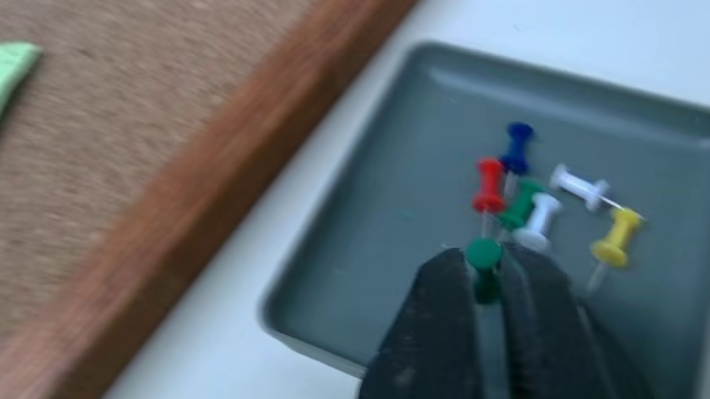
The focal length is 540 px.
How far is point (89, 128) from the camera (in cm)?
15.3
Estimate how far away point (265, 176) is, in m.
0.148
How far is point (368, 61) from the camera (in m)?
0.173
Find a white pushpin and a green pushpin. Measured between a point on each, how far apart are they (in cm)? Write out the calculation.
White pushpin: at (589, 191), depth ≈ 14.6 cm
Green pushpin: at (483, 252), depth ≈ 10.2 cm
Difference in the image plane ≈ 3.6 cm
Depth difference = 14.6 − 10.2 = 4.4 cm
Distance = √(difference in the image plane² + depth difference²) = √(3.6² + 4.4²) = 5.7 cm
